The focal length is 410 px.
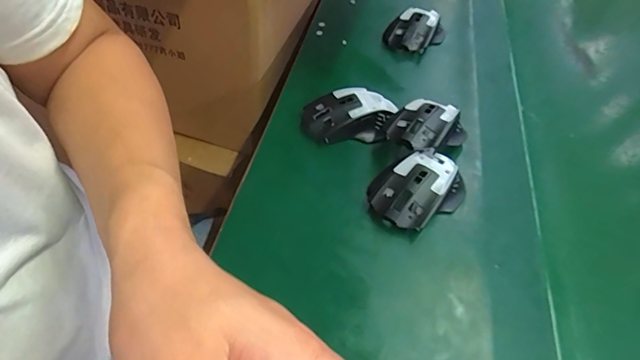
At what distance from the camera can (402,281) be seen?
1.214 feet

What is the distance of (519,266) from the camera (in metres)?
0.381

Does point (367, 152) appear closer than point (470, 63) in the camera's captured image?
Yes

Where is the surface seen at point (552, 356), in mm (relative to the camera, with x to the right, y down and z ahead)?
(183, 140, 338)

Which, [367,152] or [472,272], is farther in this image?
[367,152]

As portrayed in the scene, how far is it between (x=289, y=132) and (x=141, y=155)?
0.279 meters

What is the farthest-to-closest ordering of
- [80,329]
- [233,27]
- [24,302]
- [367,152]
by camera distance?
[233,27] > [367,152] > [80,329] > [24,302]

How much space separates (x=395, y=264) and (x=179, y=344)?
25.8cm

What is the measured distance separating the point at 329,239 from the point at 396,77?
282 mm

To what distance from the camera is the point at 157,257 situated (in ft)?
0.609

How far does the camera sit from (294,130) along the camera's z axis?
1.668 ft

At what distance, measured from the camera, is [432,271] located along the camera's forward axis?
1.239 feet

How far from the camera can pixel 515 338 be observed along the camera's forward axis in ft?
1.131

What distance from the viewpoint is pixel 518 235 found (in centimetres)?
41.4

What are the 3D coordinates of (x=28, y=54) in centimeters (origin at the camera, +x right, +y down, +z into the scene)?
(-19.5, -8.4, 26.2)

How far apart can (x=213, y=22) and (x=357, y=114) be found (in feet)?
0.802

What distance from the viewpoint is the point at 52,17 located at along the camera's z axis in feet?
0.844

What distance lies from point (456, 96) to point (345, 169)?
0.191m

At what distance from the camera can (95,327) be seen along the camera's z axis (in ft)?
1.020

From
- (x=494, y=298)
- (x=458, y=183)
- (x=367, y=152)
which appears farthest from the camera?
(x=367, y=152)

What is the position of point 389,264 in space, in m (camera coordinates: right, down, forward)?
(0.063, 0.077, 0.380)

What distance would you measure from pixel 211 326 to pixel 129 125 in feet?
0.530
